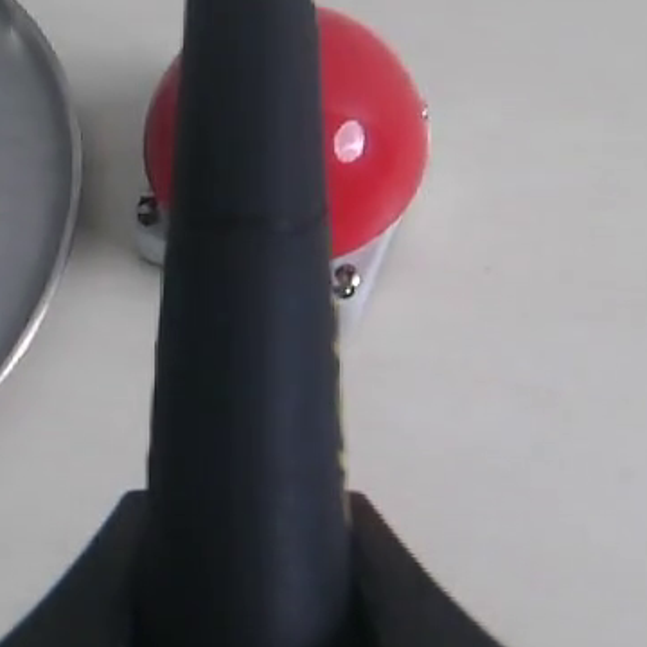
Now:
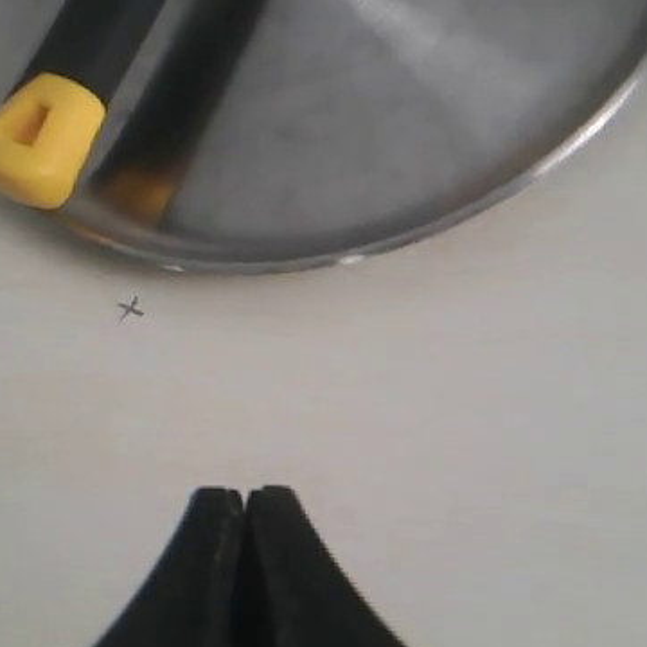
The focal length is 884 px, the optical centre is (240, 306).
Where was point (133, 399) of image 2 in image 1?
out of view
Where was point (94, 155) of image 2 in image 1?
out of view
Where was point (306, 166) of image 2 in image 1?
out of view
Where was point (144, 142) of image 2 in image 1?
out of view
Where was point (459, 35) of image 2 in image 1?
out of view
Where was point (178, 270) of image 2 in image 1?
out of view
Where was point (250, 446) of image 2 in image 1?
out of view
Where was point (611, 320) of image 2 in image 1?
out of view
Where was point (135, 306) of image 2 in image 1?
out of view
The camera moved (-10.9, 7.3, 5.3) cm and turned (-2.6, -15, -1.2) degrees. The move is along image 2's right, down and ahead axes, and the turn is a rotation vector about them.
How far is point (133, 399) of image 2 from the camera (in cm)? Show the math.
In image 1: out of view, so can't triangulate
Estimated depth ≈ 26.9 cm
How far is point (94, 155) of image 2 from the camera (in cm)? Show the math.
In image 1: out of view, so can't triangulate
Estimated depth ≈ 30.0 cm
